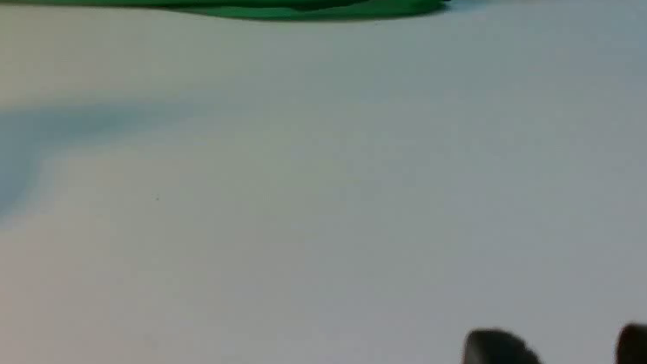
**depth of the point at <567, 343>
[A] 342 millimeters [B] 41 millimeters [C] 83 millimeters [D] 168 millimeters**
[A] 342 millimeters

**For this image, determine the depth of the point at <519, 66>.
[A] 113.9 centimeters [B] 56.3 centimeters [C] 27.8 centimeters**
[B] 56.3 centimeters

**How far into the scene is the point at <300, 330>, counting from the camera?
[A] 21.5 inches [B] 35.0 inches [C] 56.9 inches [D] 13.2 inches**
[D] 13.2 inches

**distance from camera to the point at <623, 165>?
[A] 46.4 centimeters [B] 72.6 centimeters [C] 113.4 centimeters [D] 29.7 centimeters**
[A] 46.4 centimeters

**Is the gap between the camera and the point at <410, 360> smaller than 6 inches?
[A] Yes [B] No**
[B] No

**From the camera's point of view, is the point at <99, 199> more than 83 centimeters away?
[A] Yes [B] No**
[B] No

